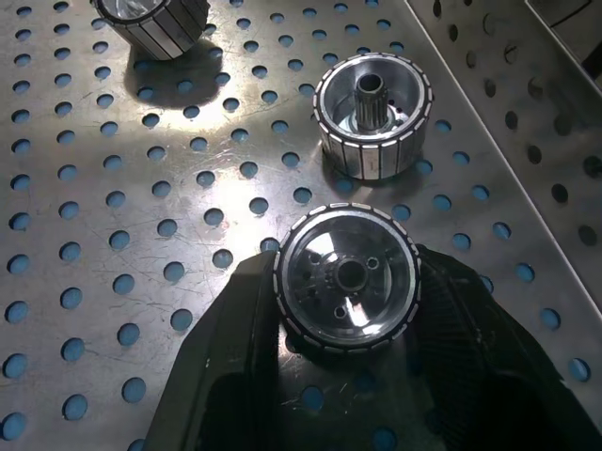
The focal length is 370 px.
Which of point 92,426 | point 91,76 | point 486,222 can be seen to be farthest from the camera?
point 91,76

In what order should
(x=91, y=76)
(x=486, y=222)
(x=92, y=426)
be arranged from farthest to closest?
(x=91, y=76), (x=486, y=222), (x=92, y=426)

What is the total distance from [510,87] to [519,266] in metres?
0.059

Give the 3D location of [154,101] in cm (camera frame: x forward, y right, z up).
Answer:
(14.3, -5.7, 5.0)

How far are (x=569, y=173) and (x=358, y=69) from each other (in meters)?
0.071

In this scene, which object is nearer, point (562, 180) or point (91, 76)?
point (562, 180)

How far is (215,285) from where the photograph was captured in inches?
4.37

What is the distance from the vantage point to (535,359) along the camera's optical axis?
65mm

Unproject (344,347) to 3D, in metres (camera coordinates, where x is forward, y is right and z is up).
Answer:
(0.092, 0.011, -0.030)

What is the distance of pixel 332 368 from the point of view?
0.099m

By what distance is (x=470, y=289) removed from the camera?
8.1 cm

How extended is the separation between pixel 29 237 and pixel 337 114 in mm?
108

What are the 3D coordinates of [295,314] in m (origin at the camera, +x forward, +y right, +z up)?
(0.095, -0.001, -0.022)

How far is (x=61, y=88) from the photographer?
5.77 inches

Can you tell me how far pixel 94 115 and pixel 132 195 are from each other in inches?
1.67

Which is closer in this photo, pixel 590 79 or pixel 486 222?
pixel 590 79

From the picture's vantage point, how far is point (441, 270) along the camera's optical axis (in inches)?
3.52

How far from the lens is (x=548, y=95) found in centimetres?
10.9

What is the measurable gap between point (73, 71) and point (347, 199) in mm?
126

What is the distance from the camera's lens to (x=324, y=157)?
5.13 inches

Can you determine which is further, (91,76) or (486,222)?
(91,76)

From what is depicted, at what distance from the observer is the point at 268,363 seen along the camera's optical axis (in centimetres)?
8.4

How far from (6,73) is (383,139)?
0.157 meters
